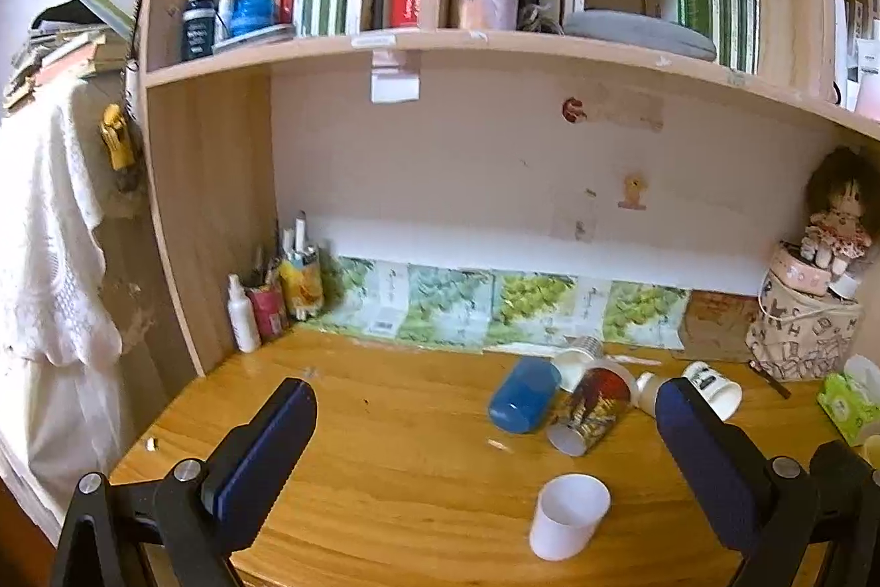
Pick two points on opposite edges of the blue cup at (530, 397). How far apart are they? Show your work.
True size ~ 6.8 cm
Edges: (502, 383), (548, 406)
Apparent size = sqrt((548 - 502)**2 + (406 - 383)**2) = 51 px
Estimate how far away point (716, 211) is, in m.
0.63
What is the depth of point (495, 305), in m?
0.74
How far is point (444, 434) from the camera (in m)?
0.49
